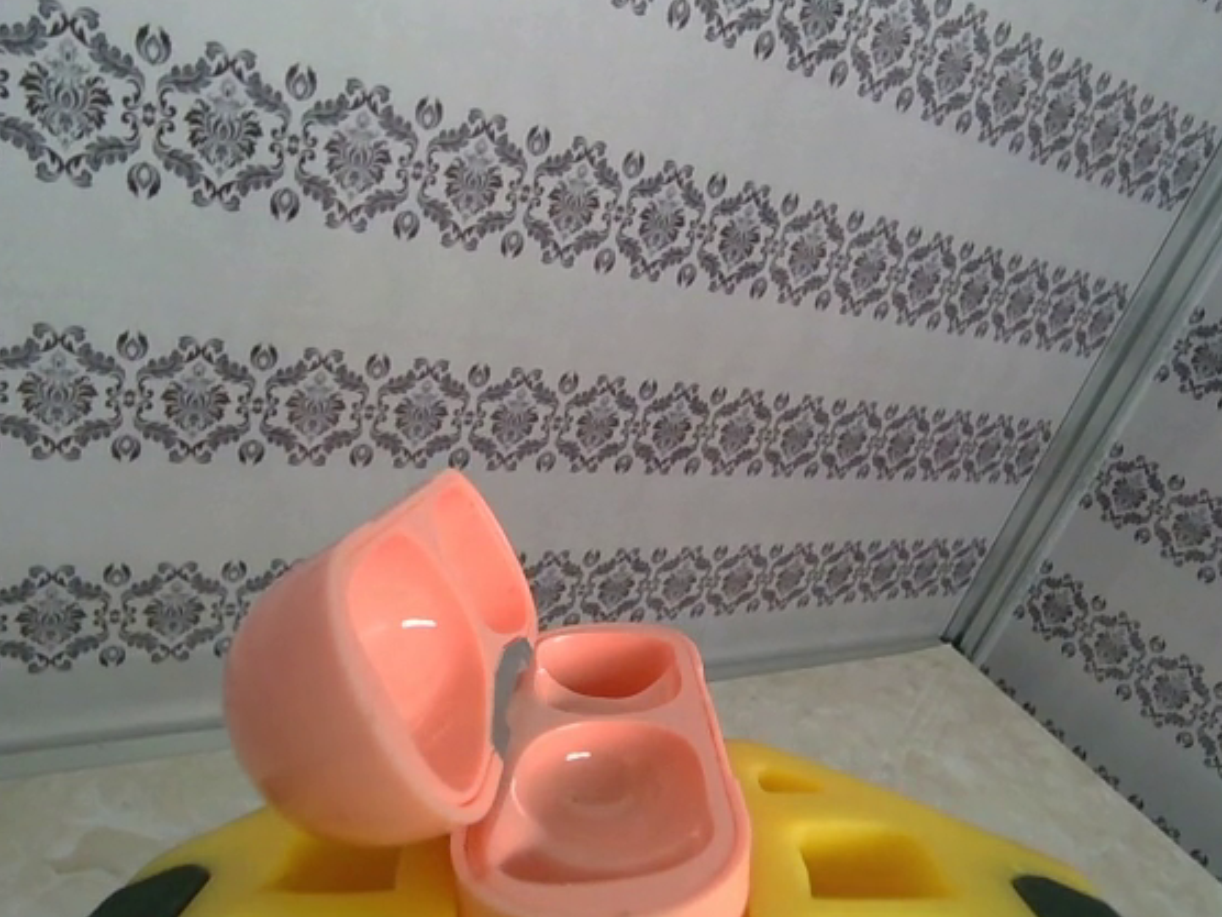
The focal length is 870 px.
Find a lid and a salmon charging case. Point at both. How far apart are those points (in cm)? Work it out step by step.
Lid: at (381, 627), depth ≈ 6.8 cm
Salmon charging case: at (601, 836), depth ≈ 6.7 cm
Gap across the image ≈ 2.4 cm
Depth gap = 6.8 - 6.7 = 0.1 cm
Straight-line distance = sqrt(gap across the image^2 + depth gap^2) = sqrt(2.4^2 + 0.1^2) = 2.4 cm
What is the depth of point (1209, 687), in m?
0.726
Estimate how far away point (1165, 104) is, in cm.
65.7
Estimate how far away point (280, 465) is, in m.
0.475
